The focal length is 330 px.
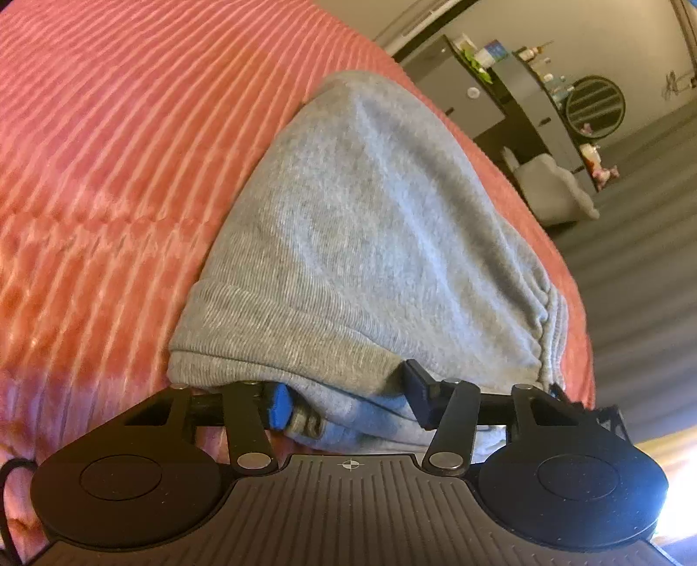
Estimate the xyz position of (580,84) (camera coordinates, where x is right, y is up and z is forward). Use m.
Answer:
(1.285, 1.169, 1.233)

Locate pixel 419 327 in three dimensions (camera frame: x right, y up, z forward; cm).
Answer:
(3.5, -2.0, 17.3)

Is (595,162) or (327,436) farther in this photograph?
(595,162)

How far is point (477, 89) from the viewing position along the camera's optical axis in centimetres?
118.3

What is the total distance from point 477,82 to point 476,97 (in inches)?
3.13

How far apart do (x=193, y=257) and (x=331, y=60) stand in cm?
30.9

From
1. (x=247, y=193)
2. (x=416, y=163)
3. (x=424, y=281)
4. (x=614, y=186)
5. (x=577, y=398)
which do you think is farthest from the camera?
(x=614, y=186)

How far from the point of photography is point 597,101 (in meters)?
1.280

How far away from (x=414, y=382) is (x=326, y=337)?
0.039 m

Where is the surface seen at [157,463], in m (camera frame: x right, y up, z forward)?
(-0.042, -0.037, 0.053)

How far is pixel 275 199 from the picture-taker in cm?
14.6

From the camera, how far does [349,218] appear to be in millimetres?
163

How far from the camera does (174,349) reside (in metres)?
0.114

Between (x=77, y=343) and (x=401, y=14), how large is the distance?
74.77 inches

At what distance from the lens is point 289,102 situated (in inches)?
9.42

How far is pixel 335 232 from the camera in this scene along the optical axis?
6.13 inches

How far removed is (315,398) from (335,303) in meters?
0.041

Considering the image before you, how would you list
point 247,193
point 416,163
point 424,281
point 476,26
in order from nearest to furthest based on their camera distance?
point 247,193, point 424,281, point 416,163, point 476,26

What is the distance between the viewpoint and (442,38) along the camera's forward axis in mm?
1186

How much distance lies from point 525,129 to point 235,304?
173.3 cm

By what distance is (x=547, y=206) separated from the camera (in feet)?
4.544

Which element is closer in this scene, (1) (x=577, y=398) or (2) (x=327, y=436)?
(2) (x=327, y=436)

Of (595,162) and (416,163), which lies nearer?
(416,163)
